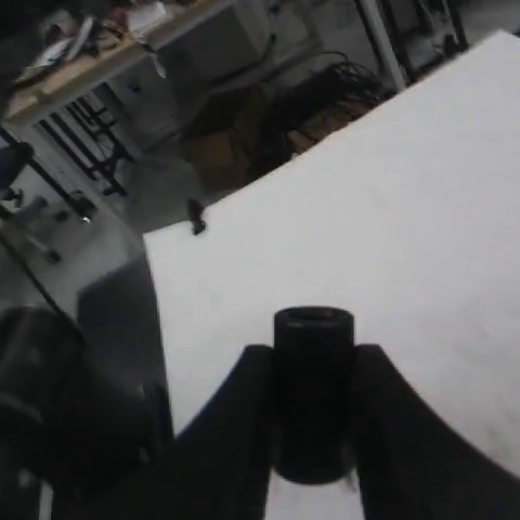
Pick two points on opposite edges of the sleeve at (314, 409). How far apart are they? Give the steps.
Real size ~ 3.5 cm
Opposite edges: (314, 307), (314, 484)
Apparent size = 484 - 307 = 177 px
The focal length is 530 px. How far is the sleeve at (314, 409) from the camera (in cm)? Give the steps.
Distance = focal length * real size / apparent size = 530 * 3.5 / 177 = 10.5 cm
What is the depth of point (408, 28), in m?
2.420
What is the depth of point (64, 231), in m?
2.650
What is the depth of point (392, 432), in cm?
8.2
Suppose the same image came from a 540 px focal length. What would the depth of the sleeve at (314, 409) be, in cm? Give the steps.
Distance = focal length * real size / apparent size = 540 * 3.5 / 177 = 10.7 cm
